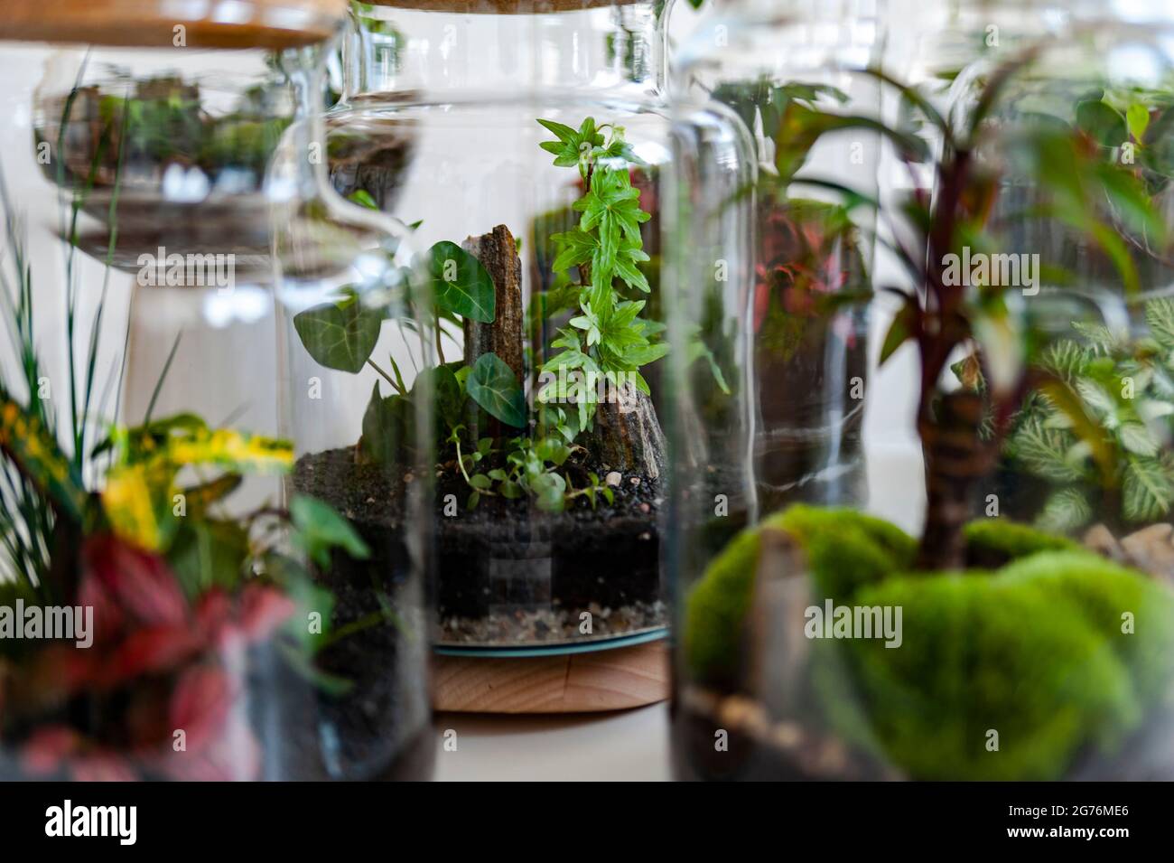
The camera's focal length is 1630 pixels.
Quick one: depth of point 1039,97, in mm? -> Roughly 517 millimetres.
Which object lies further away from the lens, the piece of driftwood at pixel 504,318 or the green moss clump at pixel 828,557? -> The piece of driftwood.
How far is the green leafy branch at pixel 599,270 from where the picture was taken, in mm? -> Roughly 614 millimetres.
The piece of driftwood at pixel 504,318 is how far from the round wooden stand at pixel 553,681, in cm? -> Roughly 13.7 centimetres.
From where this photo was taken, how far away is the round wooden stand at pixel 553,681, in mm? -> Roughly 593 millimetres.
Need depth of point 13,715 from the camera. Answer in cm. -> Roughly 48.6 centimetres.
